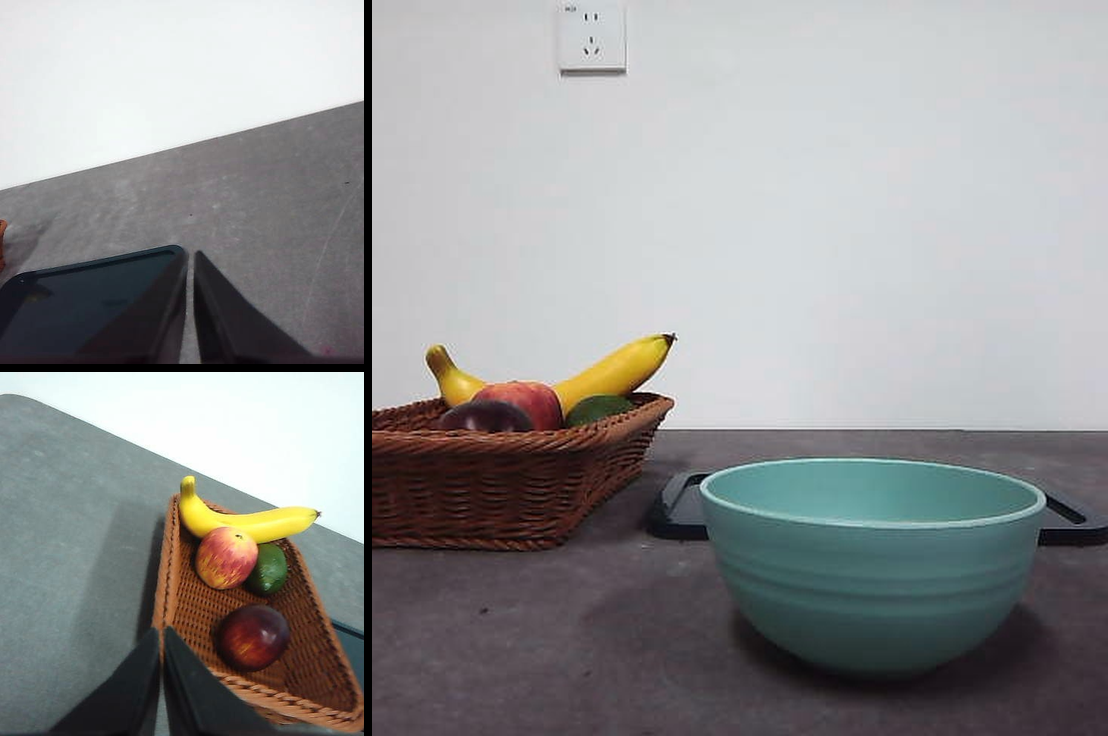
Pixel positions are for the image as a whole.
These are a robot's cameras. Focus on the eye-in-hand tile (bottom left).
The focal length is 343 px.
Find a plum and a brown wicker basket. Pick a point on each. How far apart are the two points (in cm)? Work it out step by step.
Plum: at (254, 636), depth ≈ 31.0 cm
Brown wicker basket: at (307, 691), depth ≈ 33.1 cm
Difference in the image plane ≈ 8.1 cm
Depth difference = 33.1 - 31.0 = 2.1 cm
Total distance = √(difference in the image plane² + depth difference²) = √(8.1² + 2.1²) = 8.4 cm
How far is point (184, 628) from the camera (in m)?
0.349
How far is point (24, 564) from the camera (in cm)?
34.2
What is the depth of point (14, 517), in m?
0.389
